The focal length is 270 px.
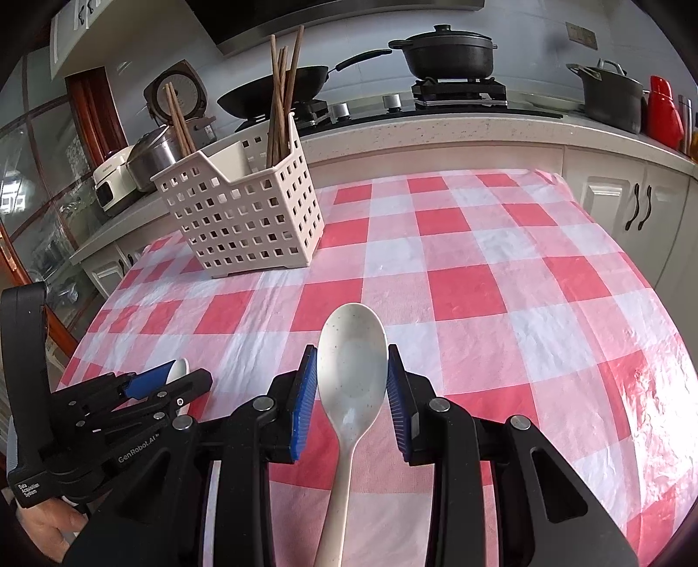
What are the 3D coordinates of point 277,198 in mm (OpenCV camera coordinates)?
(-64, -78, 220)

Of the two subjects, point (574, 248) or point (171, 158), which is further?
point (171, 158)

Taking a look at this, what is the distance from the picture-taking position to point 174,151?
62.0 centimetres

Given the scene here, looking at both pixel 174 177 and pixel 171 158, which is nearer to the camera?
pixel 174 177

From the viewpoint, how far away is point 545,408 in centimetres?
11.5

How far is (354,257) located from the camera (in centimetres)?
26.7

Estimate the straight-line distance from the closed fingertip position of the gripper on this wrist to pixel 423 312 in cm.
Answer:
8.6

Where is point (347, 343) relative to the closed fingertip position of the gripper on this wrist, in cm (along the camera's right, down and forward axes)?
(-0.3, -1.1, -0.3)

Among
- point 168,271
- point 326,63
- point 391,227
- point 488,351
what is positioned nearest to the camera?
point 488,351

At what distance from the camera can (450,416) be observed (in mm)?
70

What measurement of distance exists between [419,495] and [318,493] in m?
0.05

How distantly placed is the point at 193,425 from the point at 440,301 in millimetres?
180

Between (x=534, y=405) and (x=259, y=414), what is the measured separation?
0.477ft

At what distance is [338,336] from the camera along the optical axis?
12.7cm

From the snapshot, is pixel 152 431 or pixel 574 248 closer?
pixel 152 431

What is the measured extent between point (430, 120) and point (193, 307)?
0.41 metres

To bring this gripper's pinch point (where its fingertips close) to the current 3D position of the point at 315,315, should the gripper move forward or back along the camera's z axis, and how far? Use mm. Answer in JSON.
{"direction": "forward", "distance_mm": 88}

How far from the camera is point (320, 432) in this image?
143 mm

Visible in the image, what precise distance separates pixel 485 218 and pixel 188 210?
324 mm

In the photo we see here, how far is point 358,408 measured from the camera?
115mm

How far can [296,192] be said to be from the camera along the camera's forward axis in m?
0.24

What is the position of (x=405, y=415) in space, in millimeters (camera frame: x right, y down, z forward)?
(17, 39, 75)

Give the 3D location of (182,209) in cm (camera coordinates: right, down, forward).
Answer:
(-17.8, -8.4, 23.6)

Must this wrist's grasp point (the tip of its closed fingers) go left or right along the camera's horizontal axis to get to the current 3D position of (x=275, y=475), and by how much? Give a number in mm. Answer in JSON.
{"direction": "left", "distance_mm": 45}

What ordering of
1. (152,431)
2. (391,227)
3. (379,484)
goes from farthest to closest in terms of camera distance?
(391,227) > (379,484) > (152,431)

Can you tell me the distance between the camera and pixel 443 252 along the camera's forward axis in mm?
242

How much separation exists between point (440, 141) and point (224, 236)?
1.083 feet
